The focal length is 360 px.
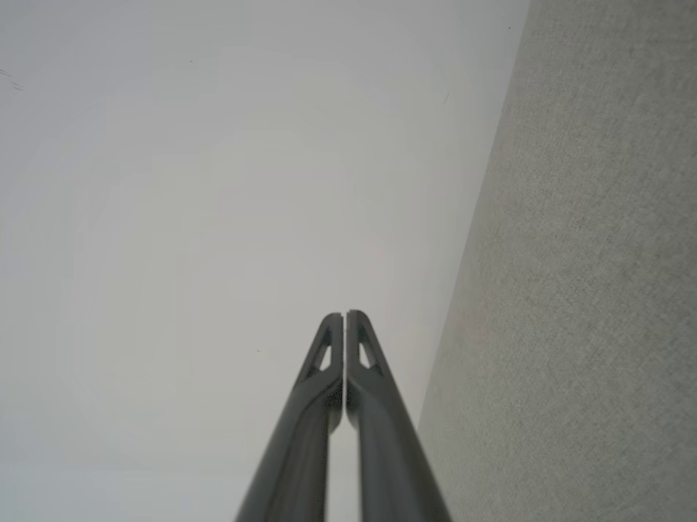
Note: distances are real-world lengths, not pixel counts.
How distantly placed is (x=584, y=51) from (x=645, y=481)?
0.23 m

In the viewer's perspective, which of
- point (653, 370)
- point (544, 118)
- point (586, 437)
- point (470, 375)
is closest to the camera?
point (653, 370)

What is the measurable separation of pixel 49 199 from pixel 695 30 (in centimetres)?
63.6

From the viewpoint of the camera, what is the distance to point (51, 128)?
429mm

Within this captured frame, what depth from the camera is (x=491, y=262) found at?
328 millimetres

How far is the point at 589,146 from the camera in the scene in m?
0.20

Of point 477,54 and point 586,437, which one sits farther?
point 477,54

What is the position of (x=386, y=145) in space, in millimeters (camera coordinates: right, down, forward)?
(52, -157, 489)

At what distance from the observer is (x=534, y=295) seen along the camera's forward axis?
247 millimetres

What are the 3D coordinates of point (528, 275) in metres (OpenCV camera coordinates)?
(0.128, 0.011, 0.257)

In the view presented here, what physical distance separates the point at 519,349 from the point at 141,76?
1.628 ft

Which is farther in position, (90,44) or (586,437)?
(90,44)

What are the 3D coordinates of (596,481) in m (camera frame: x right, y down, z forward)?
(0.126, 0.113, 0.182)

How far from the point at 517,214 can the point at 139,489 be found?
87.0cm

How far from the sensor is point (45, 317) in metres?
0.54

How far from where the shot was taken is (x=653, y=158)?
0.16 metres

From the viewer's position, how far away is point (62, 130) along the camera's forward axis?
0.43 m

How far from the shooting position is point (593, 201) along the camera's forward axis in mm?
194

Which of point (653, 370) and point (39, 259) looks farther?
point (39, 259)

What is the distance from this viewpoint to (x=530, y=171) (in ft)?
0.89

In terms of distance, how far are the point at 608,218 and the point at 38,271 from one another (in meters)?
0.68

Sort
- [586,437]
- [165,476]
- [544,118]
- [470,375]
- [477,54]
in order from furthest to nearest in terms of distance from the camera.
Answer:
1. [165,476]
2. [477,54]
3. [470,375]
4. [544,118]
5. [586,437]

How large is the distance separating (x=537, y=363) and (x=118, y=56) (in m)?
0.53
